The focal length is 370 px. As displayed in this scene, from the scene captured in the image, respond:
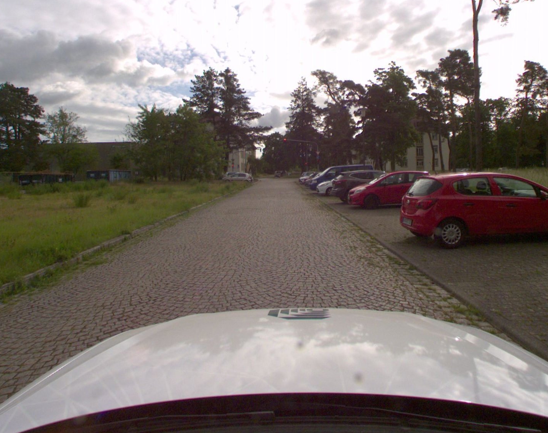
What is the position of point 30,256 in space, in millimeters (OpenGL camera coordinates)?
(-4297, -659, -6994)

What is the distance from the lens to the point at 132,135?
45.3 meters

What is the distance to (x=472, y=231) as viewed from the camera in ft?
24.1

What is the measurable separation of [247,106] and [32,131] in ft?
132

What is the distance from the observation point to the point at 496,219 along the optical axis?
725 cm

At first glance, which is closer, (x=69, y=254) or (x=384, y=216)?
(x=69, y=254)

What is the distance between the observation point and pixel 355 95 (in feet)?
159

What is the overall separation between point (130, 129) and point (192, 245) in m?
44.0

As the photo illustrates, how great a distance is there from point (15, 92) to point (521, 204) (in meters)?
86.8

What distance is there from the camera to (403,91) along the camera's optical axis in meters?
57.5

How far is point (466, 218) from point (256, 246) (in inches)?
168

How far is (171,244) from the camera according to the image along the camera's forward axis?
28.1ft

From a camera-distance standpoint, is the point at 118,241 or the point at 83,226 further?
the point at 83,226

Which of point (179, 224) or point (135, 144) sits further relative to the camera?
point (135, 144)

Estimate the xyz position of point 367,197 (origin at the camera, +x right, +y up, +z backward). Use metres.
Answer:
(3.79, 0.75, -14.82)

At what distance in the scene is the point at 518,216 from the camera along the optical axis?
7.22m

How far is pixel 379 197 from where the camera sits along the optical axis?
14.8 m

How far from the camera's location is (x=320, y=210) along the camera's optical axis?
591 inches

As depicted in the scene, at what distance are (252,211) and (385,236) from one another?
7.15 meters

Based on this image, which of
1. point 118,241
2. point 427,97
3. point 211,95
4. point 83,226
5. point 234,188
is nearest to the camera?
point 118,241

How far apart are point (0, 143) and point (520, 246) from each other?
7954 centimetres

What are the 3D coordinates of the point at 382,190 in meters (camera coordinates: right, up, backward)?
(4.43, 1.05, -14.78)

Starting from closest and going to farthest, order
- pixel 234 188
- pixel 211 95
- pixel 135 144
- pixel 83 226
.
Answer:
pixel 83 226 → pixel 234 188 → pixel 135 144 → pixel 211 95
